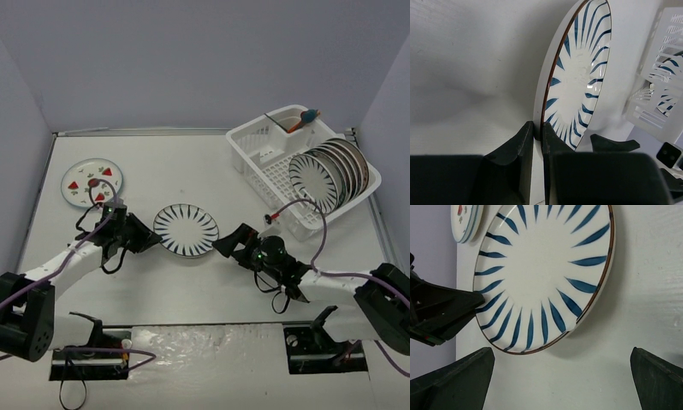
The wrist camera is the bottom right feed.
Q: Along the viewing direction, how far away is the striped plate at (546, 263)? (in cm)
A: 25.9 centimetres.
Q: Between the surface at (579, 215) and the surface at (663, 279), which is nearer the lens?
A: The surface at (663, 279).
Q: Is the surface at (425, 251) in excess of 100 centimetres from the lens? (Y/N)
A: N.
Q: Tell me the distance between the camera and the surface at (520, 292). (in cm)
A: 28.2 centimetres.
